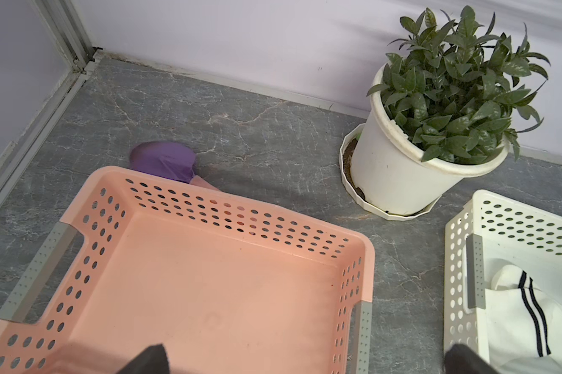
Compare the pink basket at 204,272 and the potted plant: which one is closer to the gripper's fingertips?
The pink basket

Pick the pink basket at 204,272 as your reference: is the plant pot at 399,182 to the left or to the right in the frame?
Right

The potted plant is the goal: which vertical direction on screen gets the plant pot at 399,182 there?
Up

